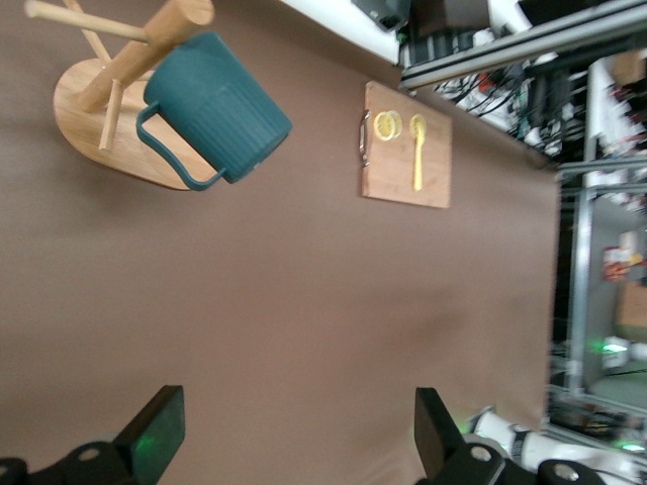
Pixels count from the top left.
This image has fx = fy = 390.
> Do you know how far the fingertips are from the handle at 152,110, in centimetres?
25.4 centimetres
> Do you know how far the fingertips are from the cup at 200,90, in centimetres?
23.9 centimetres
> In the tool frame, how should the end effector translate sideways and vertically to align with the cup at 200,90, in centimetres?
left by 8.6 centimetres / up by 16.9 centimetres
